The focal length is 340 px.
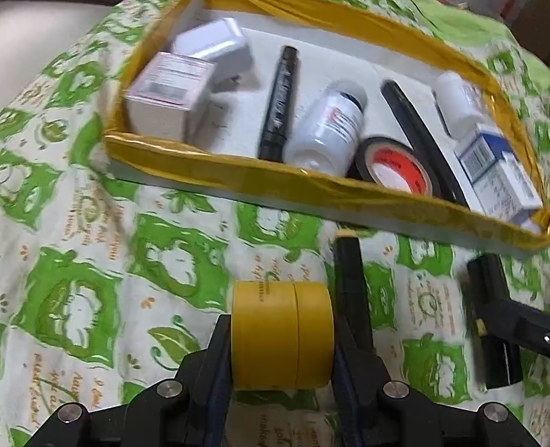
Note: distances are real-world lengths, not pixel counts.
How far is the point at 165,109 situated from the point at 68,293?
92mm

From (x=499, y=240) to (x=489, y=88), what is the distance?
182 millimetres

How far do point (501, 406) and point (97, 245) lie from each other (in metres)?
0.151

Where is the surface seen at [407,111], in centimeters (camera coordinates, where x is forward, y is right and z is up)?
(23.8, 10.2, 8.8)

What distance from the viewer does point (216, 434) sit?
72 mm

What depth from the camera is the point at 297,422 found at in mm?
125

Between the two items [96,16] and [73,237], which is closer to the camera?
[73,237]

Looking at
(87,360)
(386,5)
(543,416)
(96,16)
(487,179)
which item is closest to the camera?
(87,360)

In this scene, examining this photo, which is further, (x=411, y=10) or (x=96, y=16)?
(x=96, y=16)

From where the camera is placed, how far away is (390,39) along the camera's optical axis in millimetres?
261

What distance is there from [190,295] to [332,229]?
0.085 metres

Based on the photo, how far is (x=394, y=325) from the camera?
0.164 meters

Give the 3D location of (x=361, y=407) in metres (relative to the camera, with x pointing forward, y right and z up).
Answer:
(0.072, 0.021, -0.045)

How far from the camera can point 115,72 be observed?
186 millimetres

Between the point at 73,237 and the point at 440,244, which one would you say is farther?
the point at 440,244

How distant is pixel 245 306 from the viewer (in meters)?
0.105

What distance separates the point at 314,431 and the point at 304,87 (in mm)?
219

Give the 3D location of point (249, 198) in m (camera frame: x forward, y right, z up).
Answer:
(0.167, -0.013, 0.012)

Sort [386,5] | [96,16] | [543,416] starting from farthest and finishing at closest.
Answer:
[96,16], [386,5], [543,416]

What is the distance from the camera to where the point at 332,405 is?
134 mm

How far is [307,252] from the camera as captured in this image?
0.171 metres

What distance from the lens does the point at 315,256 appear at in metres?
0.171

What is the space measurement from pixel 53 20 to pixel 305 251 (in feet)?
5.226
